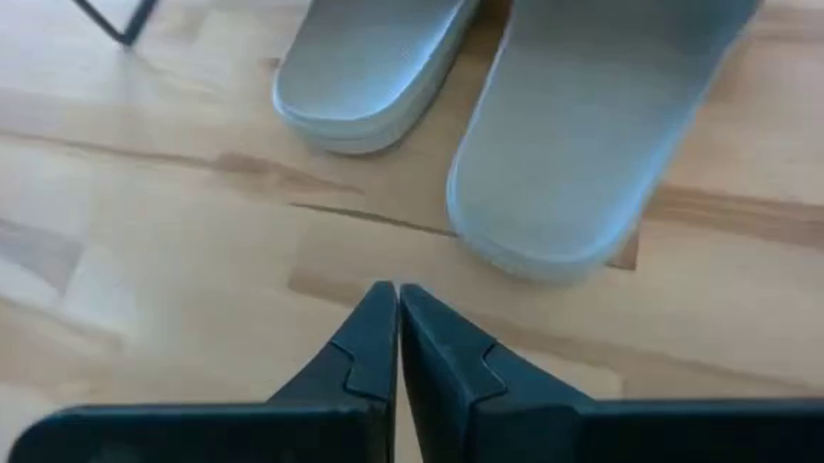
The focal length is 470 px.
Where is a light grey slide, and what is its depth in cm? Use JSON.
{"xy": [621, 32], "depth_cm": 21.4}
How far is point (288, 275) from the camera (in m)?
0.237
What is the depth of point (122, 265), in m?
0.260
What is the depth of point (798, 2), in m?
0.226
